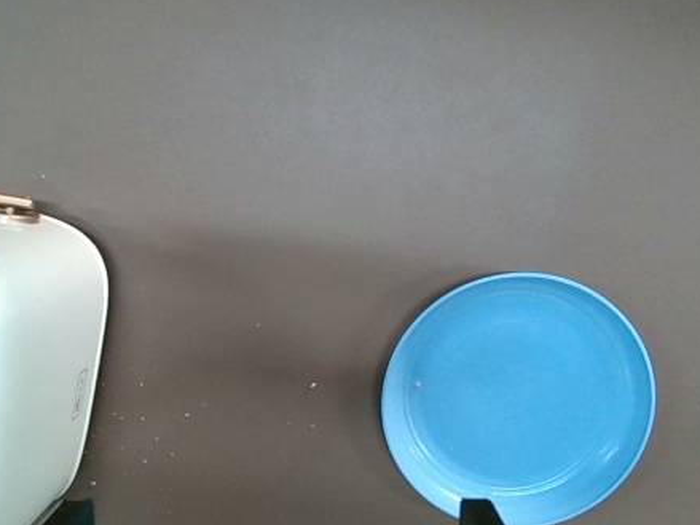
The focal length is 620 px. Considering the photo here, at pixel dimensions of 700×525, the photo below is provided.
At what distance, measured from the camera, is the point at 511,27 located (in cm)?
44.3

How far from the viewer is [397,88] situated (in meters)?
0.448

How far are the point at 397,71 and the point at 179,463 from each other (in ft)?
1.135

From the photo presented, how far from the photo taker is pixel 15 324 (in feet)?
1.064

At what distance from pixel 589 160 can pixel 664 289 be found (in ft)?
0.372

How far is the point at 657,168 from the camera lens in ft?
1.504

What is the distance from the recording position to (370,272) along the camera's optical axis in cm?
46.6

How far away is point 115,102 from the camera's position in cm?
44.6

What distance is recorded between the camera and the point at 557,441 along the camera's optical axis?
0.481 metres

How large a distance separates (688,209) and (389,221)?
8.57 inches

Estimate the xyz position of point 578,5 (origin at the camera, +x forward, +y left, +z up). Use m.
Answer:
(0.442, -0.159, 0.179)

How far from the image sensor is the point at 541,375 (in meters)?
0.474

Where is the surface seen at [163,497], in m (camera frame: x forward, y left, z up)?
(0.490, 0.152, -0.191)

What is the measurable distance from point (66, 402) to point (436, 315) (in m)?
0.267

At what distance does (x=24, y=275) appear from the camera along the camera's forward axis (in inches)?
13.61

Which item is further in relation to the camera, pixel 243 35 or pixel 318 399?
pixel 318 399

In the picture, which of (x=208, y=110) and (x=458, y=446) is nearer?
(x=208, y=110)

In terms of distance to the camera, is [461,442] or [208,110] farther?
[461,442]

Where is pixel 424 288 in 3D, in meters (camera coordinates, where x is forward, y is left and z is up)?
(0.469, -0.056, -0.019)

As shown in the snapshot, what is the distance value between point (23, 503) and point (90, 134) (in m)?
0.258

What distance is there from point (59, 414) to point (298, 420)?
0.576ft
